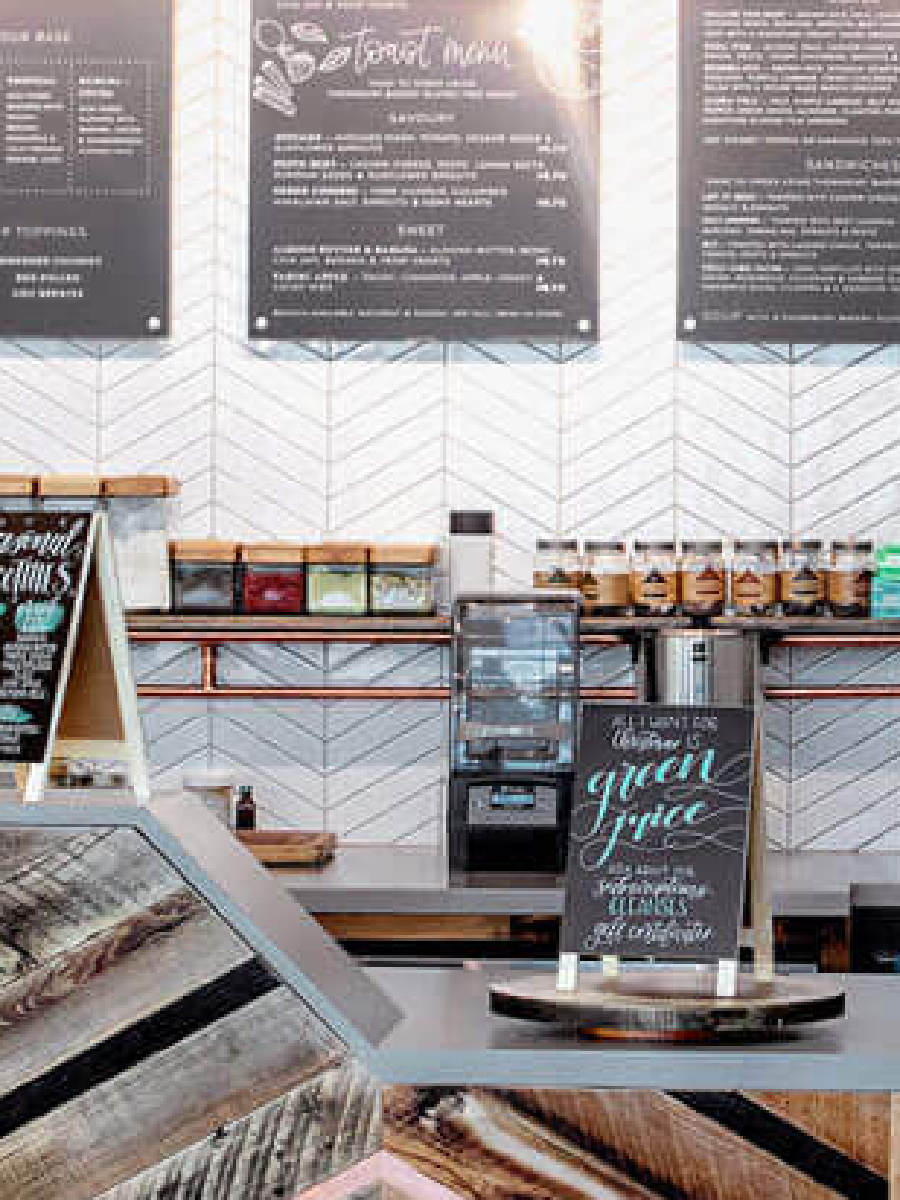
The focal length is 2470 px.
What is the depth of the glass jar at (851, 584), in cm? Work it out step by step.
Edges: (848, 540), (846, 618)
True span ~ 15.8 cm
Span in the image = sqrt((848 - 846)**2 + (618 - 540)**2) = 78 px
Distance from the camera = focal length * true span / span in the image = 2470 * 15.8 / 78 = 500.3 cm
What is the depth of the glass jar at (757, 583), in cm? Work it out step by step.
Edges: (754, 540), (754, 617)
True span ~ 15.7 cm
Span in the image = 617 - 540 = 77 px
Distance from the camera = focal length * true span / span in the image = 2470 * 15.7 / 77 = 503.6 cm
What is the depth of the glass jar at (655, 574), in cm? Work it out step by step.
Edges: (655, 541), (656, 616)
True span ~ 15.4 cm
Span in the image = sqrt((656 - 655)**2 + (616 - 541)**2) = 75 px
Distance from the camera = focal length * true span / span in the image = 2470 * 15.4 / 75 = 507.2 cm
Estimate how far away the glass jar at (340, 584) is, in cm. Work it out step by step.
Edges: (336, 542), (336, 617)
True span ~ 15.6 cm
Span in the image = 617 - 542 = 75 px
Distance from the camera = focal length * true span / span in the image = 2470 * 15.6 / 75 = 513.8 cm
